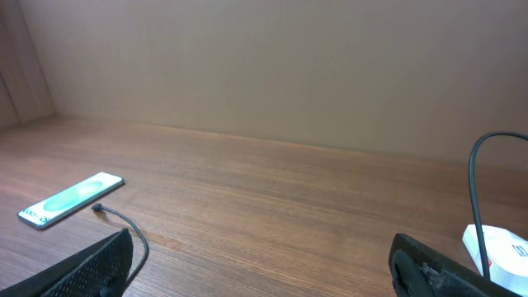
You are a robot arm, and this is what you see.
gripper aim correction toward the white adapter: right by 25 cm, down by 13 cm
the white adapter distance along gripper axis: 13 cm
